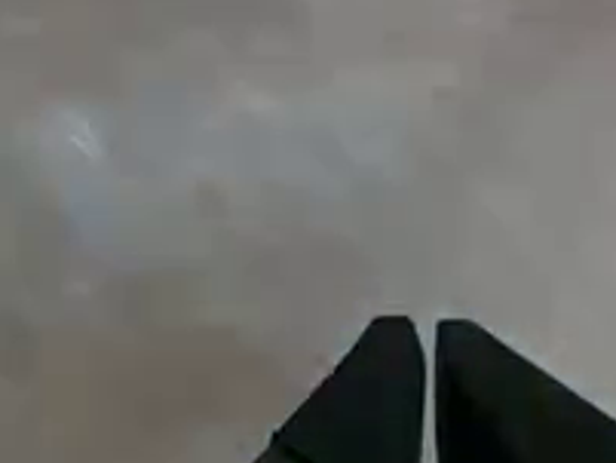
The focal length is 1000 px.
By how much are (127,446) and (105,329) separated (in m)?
0.01

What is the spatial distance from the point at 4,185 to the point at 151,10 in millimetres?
29

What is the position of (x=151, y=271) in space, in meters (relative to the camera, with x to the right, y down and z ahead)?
(-0.020, 0.005, 0.126)

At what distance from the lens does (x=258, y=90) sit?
13.0 cm

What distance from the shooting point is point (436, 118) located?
134mm

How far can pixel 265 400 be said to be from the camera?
12.7 centimetres

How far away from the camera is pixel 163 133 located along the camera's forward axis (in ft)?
0.42

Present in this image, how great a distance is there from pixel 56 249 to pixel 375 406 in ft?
0.19

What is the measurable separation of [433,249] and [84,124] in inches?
1.90

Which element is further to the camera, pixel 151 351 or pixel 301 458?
pixel 151 351

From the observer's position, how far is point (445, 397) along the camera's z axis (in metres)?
0.09

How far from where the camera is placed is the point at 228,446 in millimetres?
126

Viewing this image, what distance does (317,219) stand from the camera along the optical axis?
0.13 metres

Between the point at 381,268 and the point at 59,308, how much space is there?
41 mm

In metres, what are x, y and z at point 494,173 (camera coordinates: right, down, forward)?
(0.026, -0.008, 0.135)

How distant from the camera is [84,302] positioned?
0.12 meters

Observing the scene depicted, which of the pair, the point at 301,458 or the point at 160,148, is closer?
the point at 301,458

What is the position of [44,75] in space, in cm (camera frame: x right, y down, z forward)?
(-3.3, -2.0, 12.5)

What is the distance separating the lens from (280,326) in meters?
0.13

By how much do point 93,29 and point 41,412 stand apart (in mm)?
48
